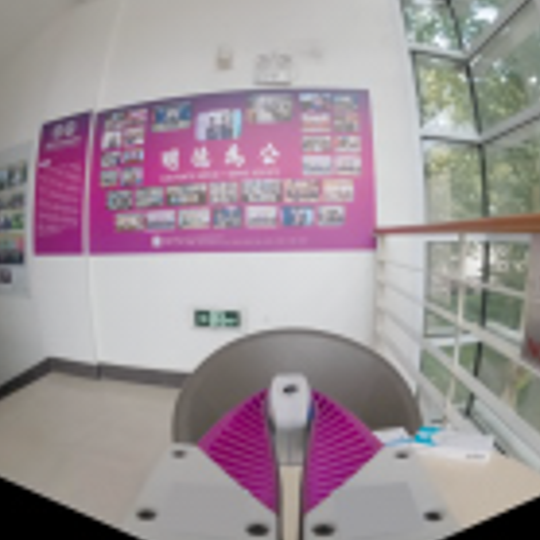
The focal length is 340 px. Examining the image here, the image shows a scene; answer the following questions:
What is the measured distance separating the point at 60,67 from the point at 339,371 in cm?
335.4

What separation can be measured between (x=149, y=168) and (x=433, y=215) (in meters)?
2.175

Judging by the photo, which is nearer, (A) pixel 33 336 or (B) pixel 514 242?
(B) pixel 514 242

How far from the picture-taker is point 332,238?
2313 mm

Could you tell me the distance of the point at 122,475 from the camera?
136.1cm

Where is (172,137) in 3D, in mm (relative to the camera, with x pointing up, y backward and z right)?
(967, -2309, -728)

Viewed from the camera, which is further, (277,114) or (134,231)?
(134,231)

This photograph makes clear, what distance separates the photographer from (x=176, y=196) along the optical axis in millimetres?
2359

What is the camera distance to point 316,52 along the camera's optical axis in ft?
7.103

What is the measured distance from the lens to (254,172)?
2.300 meters

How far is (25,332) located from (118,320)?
1163 millimetres

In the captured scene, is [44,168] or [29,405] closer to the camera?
[29,405]

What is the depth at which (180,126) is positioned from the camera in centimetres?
229.5

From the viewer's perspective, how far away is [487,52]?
1.801 meters

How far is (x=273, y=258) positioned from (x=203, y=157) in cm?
88.1

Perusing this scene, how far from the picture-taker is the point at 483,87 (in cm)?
201.4

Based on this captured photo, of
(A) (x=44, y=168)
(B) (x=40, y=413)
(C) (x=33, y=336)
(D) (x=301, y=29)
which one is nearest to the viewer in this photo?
(B) (x=40, y=413)

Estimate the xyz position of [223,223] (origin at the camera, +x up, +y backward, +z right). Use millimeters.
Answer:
(325, -2358, -329)

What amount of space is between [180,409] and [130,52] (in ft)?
8.962

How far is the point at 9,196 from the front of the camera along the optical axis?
2.420 m

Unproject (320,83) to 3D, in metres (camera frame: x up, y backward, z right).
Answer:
(1.358, -2.195, 0.351)

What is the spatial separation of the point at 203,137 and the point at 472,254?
224.0 centimetres

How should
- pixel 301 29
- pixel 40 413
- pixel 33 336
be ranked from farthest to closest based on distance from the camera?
pixel 33 336, pixel 301 29, pixel 40 413
